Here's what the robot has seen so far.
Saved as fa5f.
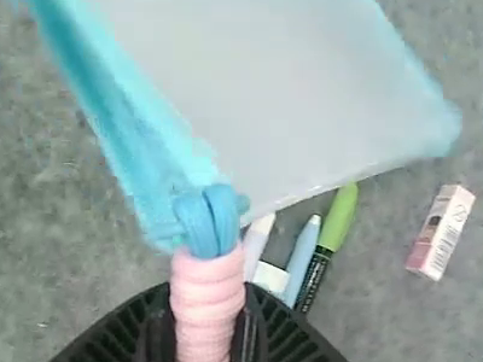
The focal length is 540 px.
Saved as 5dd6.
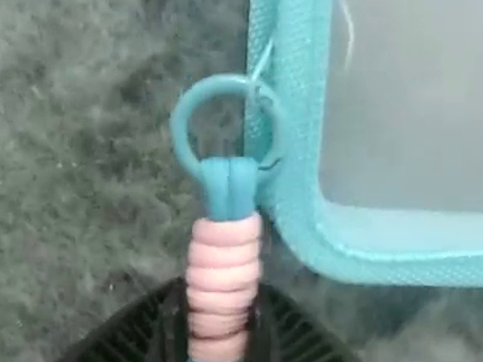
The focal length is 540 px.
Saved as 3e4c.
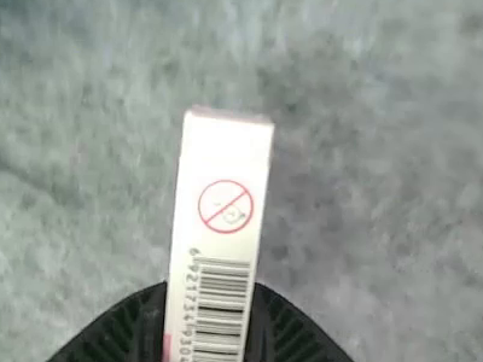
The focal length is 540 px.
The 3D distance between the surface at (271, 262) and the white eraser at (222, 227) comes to 0.038 metres.
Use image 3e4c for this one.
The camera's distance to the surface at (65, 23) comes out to 0.123 metres.
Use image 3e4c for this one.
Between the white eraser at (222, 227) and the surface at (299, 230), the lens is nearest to the white eraser at (222, 227).
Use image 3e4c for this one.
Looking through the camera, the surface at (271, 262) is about 0.141 metres away.
